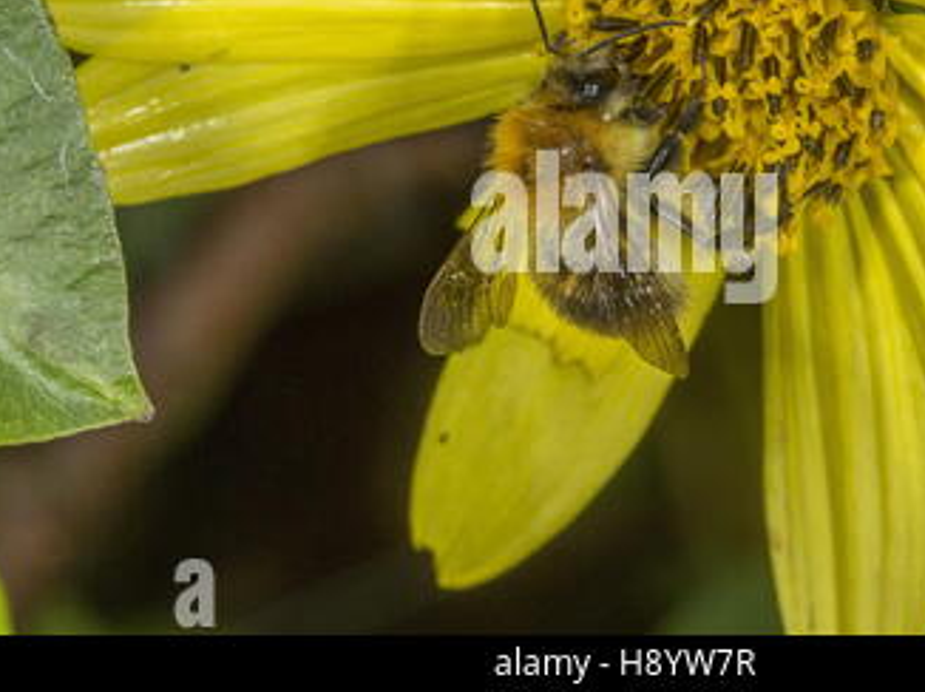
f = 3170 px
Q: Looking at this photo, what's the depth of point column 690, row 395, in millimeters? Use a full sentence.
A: The depth of point column 690, row 395 is 176mm.
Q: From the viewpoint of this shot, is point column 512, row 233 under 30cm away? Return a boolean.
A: True
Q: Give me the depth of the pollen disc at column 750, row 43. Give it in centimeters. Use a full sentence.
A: The distance from the camera to the pollen disc at column 750, row 43 is 14.8cm.
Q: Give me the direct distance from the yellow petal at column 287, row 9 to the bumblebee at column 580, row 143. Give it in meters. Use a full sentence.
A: Going straight from the yellow petal at column 287, row 9 to the bumblebee at column 580, row 143 covers 0.017m.
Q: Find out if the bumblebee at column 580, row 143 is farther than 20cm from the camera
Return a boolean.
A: False
